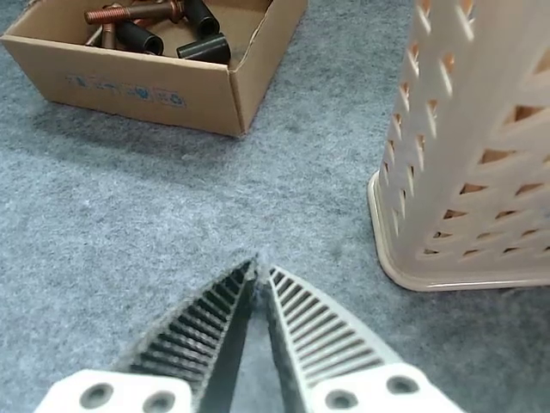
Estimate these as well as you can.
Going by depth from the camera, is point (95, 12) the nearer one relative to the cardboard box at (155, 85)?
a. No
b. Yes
a.
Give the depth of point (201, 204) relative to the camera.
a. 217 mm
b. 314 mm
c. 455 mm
a.
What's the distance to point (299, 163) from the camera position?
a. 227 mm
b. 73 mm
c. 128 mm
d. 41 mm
a.
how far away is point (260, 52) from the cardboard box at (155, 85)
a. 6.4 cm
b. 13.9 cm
a.
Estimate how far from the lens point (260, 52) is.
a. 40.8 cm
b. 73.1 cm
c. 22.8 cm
c.
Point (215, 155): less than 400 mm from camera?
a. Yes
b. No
a.
